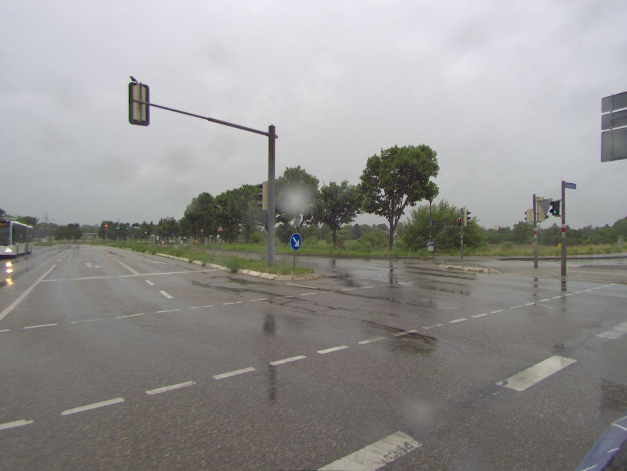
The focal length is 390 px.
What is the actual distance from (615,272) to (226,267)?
49.3 feet

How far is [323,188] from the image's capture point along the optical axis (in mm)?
41088

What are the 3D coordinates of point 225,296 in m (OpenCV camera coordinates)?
(-2.14, 1.42, 9.44)

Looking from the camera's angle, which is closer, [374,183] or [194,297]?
[194,297]

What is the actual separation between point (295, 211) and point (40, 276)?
37188 millimetres

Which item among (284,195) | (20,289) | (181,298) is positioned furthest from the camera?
(284,195)

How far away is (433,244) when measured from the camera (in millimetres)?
33190

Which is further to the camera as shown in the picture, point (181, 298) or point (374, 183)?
point (374, 183)

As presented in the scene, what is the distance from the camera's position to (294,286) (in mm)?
11206

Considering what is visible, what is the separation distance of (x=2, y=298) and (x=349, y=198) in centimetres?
3326

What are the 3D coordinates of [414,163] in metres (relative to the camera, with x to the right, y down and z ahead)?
(8.35, -5.69, 32.12)

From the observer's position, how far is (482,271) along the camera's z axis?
54.4ft

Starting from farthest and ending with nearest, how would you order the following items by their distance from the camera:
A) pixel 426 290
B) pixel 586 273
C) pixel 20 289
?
pixel 586 273, pixel 20 289, pixel 426 290

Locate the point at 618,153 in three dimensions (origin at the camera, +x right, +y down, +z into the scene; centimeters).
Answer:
(1219, -316, 1557)

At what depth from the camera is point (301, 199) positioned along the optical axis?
46.0 meters

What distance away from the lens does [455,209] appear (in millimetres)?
39915

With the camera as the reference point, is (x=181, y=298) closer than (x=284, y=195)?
Yes

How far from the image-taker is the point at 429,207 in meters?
41.3

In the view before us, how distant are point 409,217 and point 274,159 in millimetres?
28888

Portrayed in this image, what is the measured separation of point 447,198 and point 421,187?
10100mm

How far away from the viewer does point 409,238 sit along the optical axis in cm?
4122

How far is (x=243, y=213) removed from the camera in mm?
61972

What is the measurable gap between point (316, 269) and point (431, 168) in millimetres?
20448
